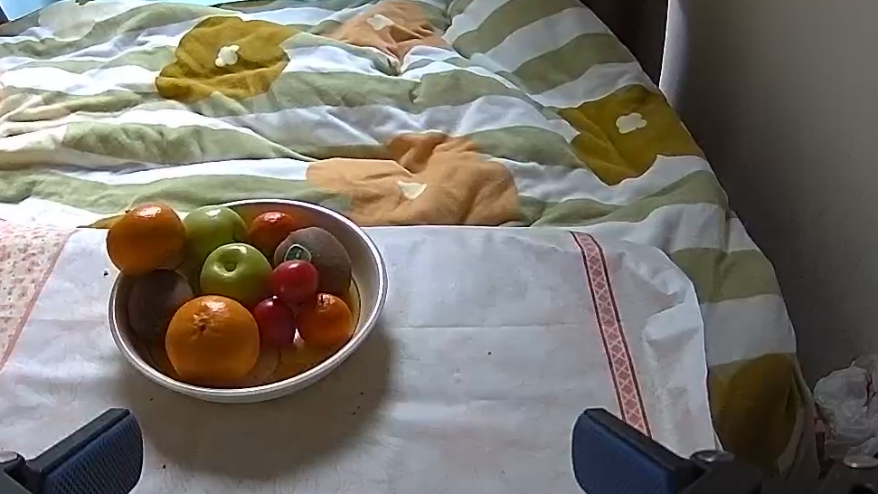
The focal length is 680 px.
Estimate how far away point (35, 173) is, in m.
1.00
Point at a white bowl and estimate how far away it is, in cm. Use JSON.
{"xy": [370, 280], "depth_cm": 48.8}
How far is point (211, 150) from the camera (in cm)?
100.0
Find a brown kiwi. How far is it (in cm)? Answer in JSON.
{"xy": [316, 259], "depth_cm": 47.8}
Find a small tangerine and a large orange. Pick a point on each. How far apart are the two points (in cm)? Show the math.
Small tangerine: at (325, 320), depth ≈ 45.1 cm
Large orange: at (213, 340), depth ≈ 41.2 cm
Gap in the image plane ≈ 6.9 cm
Depth gap = 45.1 − 41.2 = 3.9 cm
Distance = √(gap in the image plane² + depth gap²) = √(6.9² + 3.9²) = 7.9 cm
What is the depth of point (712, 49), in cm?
119.7
